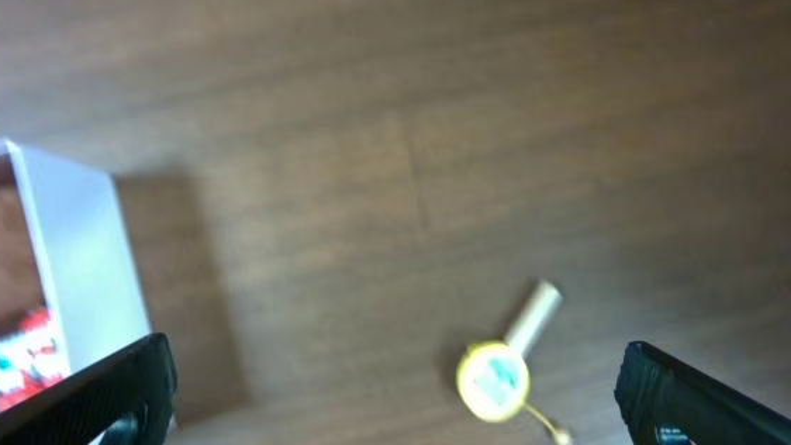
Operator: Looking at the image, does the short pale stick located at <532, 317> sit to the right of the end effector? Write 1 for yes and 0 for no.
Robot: 1
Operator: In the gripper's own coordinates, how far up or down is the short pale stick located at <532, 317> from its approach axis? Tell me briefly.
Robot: Move the gripper 14.4 cm down.
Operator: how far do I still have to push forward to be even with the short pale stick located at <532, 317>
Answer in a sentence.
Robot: Moving straight along its axis, the tool tip reaches the level of the short pale stick located at <532, 317> after 18.4 cm.
